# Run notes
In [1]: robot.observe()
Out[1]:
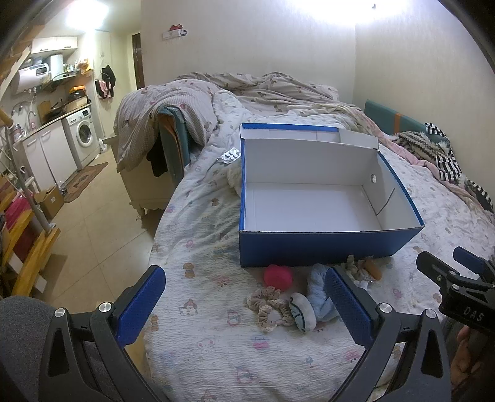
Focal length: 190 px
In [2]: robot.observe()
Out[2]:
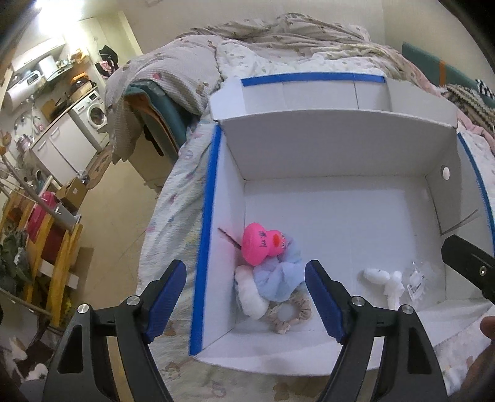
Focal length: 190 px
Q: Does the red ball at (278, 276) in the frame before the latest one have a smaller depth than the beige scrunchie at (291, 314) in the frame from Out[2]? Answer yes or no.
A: no
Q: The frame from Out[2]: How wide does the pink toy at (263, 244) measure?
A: 0.046m
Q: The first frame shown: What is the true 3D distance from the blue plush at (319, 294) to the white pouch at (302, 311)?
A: 0.037m
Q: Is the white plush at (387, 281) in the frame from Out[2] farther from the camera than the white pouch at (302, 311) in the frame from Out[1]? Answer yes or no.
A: no
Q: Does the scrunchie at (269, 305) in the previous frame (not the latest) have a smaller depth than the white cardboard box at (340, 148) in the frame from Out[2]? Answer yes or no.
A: no
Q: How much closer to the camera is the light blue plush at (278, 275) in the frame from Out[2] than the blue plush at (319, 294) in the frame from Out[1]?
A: 0.067m
